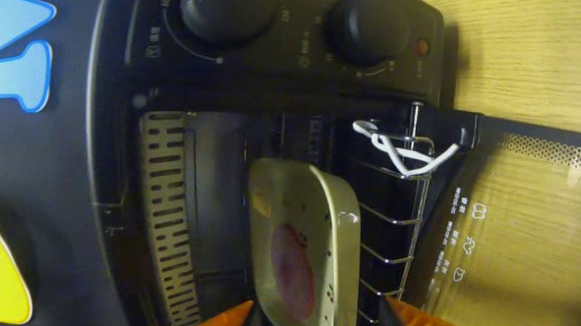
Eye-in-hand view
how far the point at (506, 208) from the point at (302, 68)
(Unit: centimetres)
approx 13.1 cm

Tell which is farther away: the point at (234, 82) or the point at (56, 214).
That's the point at (56, 214).

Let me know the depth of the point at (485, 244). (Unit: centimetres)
I'd say 14.5 cm.

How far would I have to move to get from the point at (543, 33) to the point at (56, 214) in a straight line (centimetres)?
The distance is about 59.8 cm.

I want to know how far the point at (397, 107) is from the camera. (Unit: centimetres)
Close to 15.4 cm.

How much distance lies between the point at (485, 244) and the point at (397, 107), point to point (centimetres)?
I get 10.0 cm.

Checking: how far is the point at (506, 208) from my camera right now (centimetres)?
That's 13.6 cm.

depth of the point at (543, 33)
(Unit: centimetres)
Its depth is about 10.9 cm.

